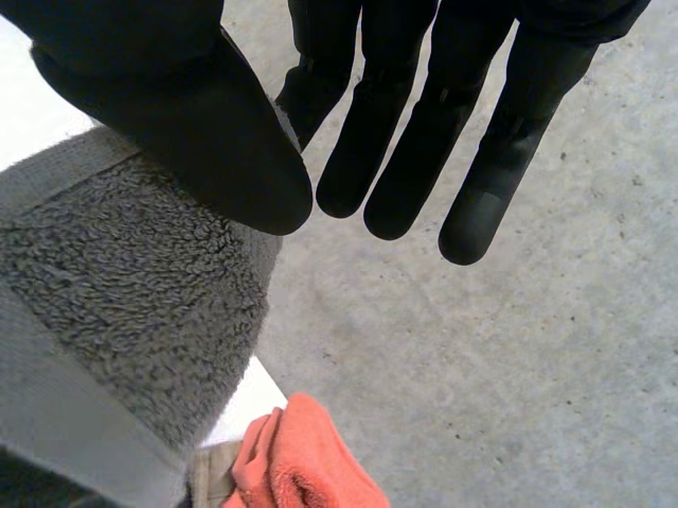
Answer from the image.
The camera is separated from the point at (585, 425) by 64.2 centimeters.
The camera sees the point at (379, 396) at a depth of 70.3 centimeters.
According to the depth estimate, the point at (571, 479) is 65.1 centimeters from the camera.
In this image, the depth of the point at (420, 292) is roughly 67.8 centimeters.
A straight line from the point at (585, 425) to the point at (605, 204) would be 34.2 centimeters long.
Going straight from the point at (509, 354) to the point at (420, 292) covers 16.9 centimeters.
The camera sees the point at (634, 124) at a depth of 60.2 centimeters.
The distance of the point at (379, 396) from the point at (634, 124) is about 57.0 centimeters.
